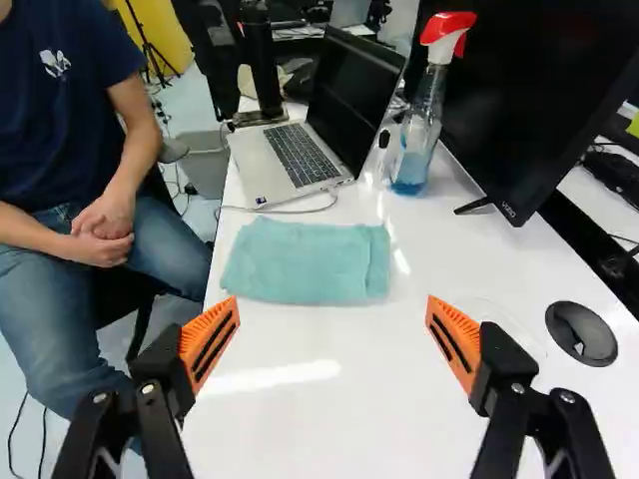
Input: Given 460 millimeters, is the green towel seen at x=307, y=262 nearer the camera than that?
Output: yes
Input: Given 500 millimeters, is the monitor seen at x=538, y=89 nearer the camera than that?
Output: yes
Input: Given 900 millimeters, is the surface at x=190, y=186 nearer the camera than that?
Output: no
